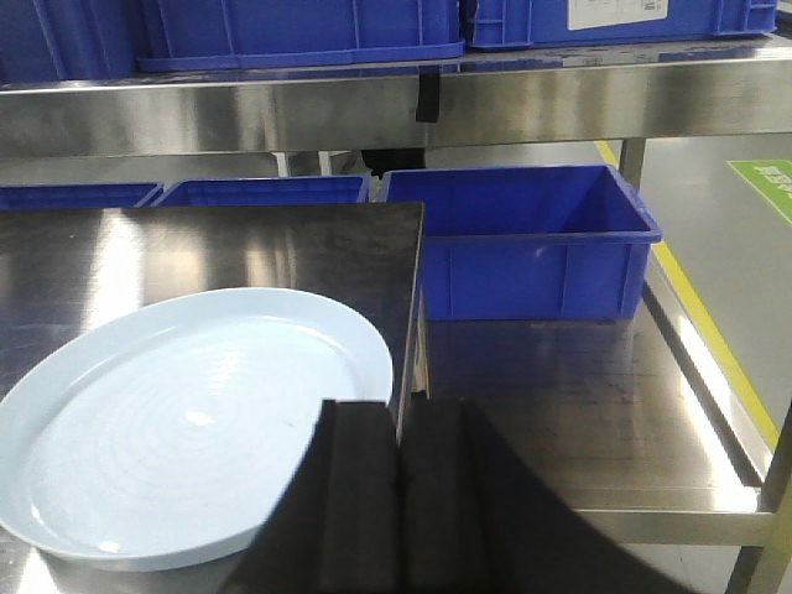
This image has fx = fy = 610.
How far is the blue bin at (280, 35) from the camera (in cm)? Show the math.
Real span ≈ 33.3 cm
Opposite edges: (149, 35), (459, 35)
Span in the image = 459 - 149 = 310 px
Depth = focal length * real span / span in the image = 610 * 33.3 / 310 = 65.5 cm
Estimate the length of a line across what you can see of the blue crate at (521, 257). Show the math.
Real span ≈ 29.7 cm
Opposite edges: (520, 167), (522, 318)
Span in the image = sqrt((522 - 520)^2 + (318 - 167)^2) = 151 px
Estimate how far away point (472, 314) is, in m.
1.13
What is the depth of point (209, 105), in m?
0.51
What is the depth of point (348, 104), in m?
0.51
